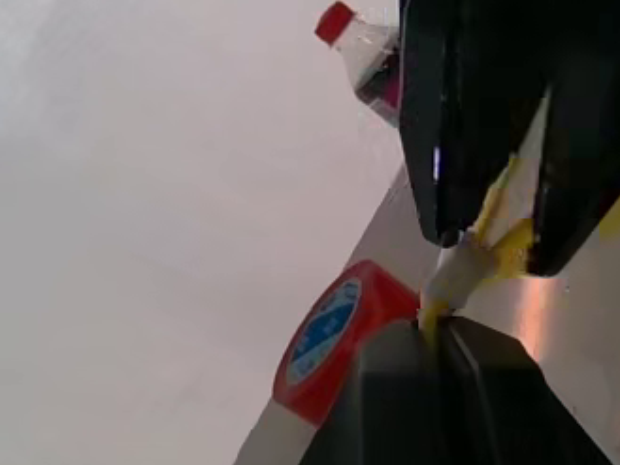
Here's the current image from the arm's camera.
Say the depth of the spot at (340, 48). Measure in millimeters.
~617 mm.

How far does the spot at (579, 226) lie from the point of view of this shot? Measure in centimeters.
~9.5 cm.

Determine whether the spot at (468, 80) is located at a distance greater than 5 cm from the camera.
Yes.

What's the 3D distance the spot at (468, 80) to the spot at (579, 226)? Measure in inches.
~1.0 in.

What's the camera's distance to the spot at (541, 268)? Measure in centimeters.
~10.0 cm.

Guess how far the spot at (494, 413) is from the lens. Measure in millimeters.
~68 mm.

